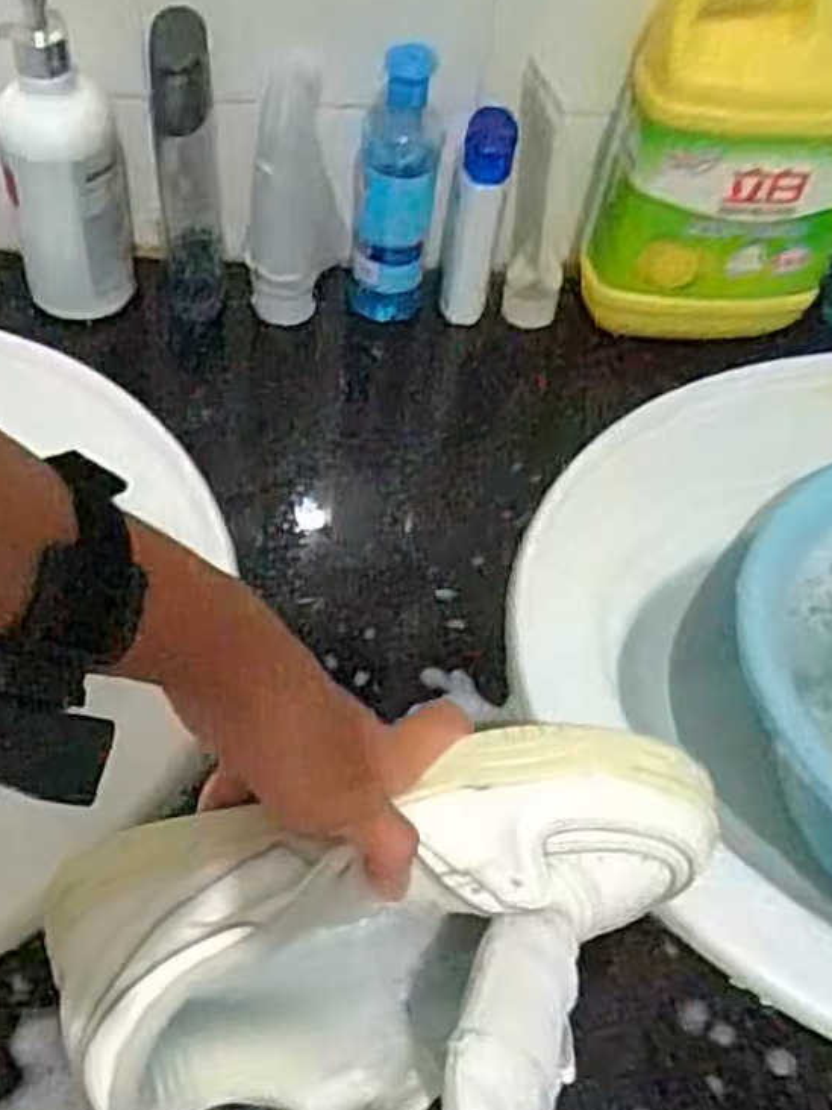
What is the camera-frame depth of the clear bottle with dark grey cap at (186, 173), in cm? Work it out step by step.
Opposite edges: (173, 5), (200, 341)
Physical size parallel to the image plane ≈ 19.7 cm
Size in pixels = √((200 − 173)² + (341 − 5)²) = 337 px
Focal length ≈ 1060 px
Distance = focal length × physical size ÷ size in pixels = 1060 × 19.7 ÷ 337 = 62.0 cm
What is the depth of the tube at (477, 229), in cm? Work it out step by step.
Opposite edges: (498, 105), (455, 327)
Physical size parallel to the image plane ≈ 13.6 cm
Size in pixels = √((498 − 455)² + (327 − 105)²) = 226 px
Distance = focal length × physical size ÷ size in pixels = 1060 × 13.6 ÷ 226 = 63.8 cm
